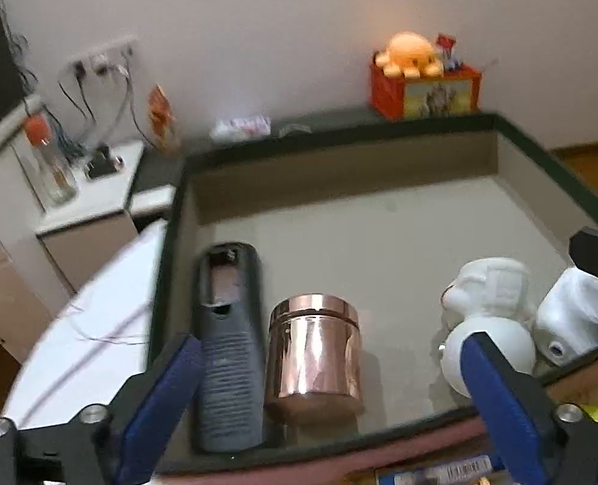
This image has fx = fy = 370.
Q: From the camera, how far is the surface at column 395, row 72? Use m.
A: approximately 0.984 m
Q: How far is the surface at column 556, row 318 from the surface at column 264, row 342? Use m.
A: approximately 0.159 m
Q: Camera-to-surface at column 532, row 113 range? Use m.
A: approximately 1.398 m
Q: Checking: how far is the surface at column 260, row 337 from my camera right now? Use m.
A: approximately 0.206 m
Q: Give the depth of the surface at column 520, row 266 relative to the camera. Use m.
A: approximately 0.156 m
